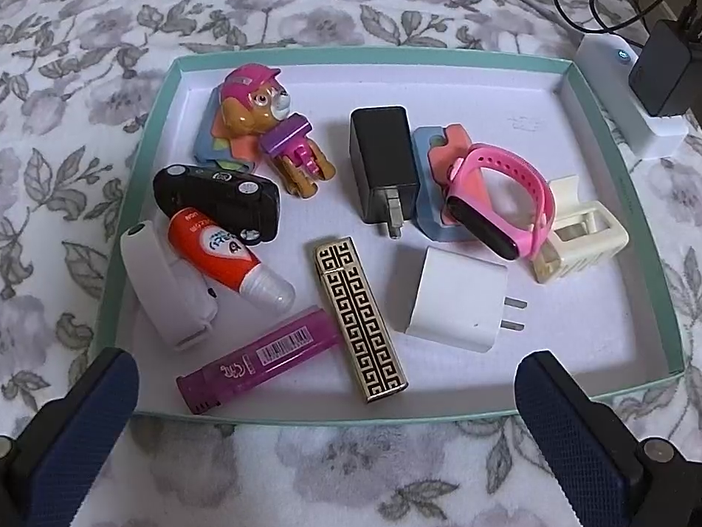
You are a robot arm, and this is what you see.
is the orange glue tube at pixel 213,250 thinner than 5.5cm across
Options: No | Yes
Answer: Yes
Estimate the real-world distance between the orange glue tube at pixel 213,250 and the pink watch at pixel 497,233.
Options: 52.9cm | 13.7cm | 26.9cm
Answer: 13.7cm
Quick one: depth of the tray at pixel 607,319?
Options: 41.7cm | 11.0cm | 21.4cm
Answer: 21.4cm
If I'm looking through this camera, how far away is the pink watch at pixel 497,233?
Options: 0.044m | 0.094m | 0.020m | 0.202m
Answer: 0.202m
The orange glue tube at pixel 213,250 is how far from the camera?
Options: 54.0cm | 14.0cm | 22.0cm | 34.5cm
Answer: 22.0cm
